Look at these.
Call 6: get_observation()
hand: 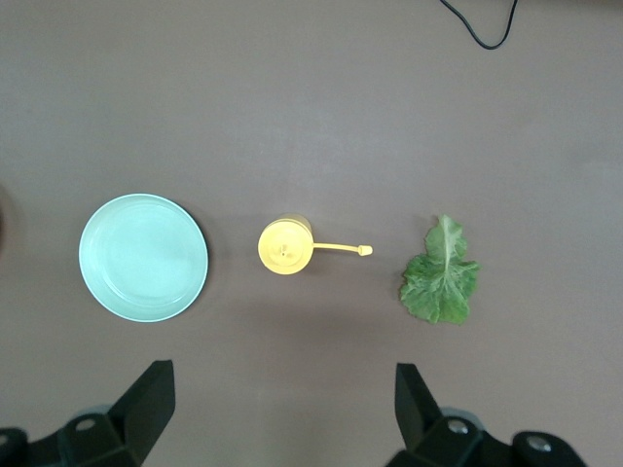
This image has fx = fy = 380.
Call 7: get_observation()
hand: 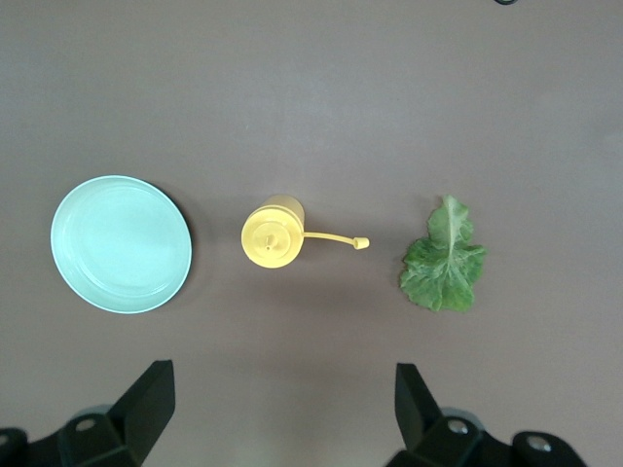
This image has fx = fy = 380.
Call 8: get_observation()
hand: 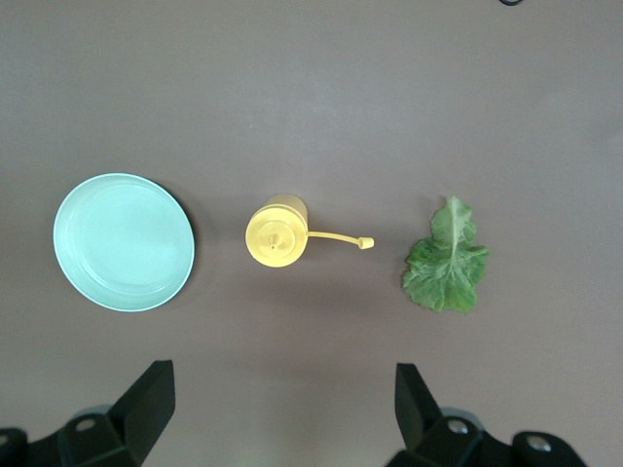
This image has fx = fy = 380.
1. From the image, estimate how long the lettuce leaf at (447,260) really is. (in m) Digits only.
0.159
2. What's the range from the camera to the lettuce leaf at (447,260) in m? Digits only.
0.529
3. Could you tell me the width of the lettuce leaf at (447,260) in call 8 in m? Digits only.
0.106
